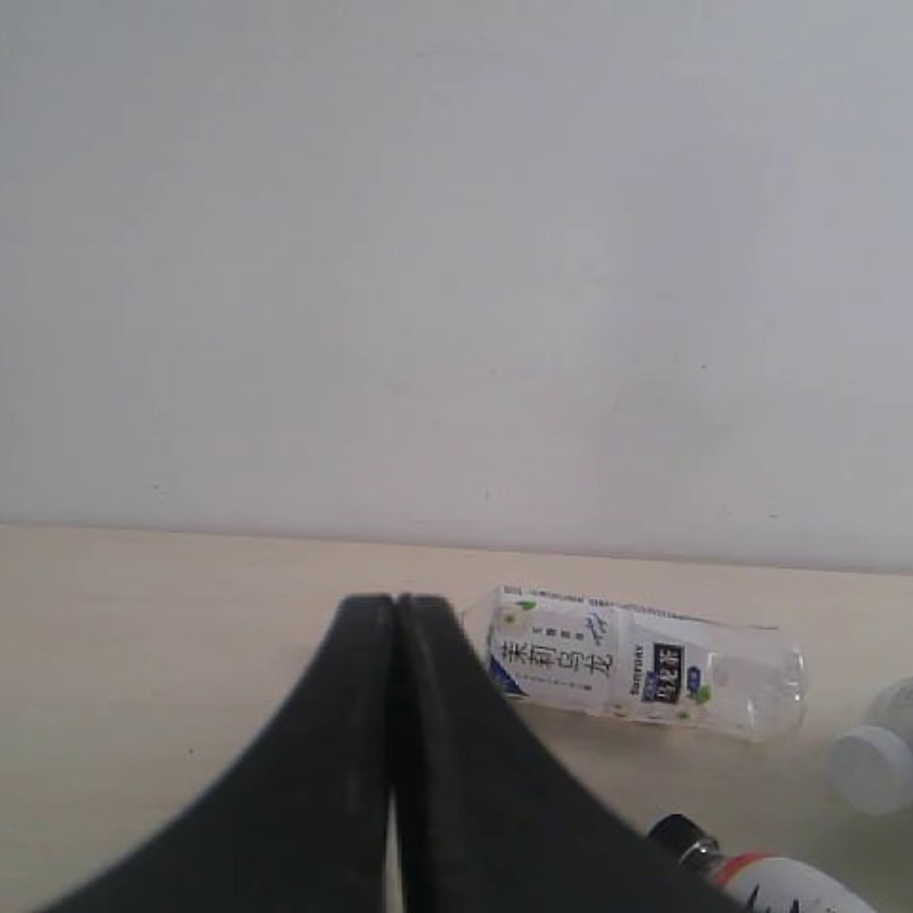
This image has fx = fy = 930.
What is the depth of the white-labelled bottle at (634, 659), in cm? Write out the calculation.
Physical size ~ 6.1 cm
Edges: (624, 718), (643, 607)
Apparent size = sqrt((643 - 624)**2 + (718 - 607)**2) = 113 px
Distance = focal length * physical size / apparent size = 930 * 6.1 / 113 = 50.2 cm
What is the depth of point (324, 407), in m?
0.693
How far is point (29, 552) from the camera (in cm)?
64.4
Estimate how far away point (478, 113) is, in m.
0.635
